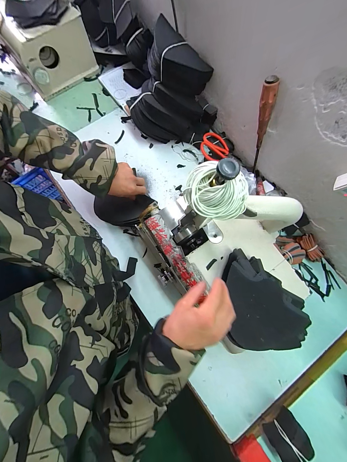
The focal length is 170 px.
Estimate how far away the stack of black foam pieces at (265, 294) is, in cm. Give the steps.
Edge pixels: (240, 248), (240, 348)
Physical size across the view ≈ 20.3 cm
Apparent size = 348 - 248 = 100 px
Distance = focal length * physical size / apparent size = 170 * 20.3 / 100 = 34.5 cm
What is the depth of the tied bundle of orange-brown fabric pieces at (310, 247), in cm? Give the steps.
Edge pixels: (302, 235), (320, 261)
Physical size across the view ≈ 9.4 cm
Apparent size = sqrt((320 - 302)^2 + (261 - 235)^2) = 32 px
Distance = focal length * physical size / apparent size = 170 * 9.4 / 32 = 49.9 cm
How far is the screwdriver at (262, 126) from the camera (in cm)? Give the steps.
Edge pixels: (274, 75), (252, 170)
Physical size across the view ≈ 25.7 cm
Apparent size = sqrt((274 - 252)^2 + (170 - 75)^2) = 98 px
Distance = focal length * physical size / apparent size = 170 * 25.7 / 98 = 44.6 cm
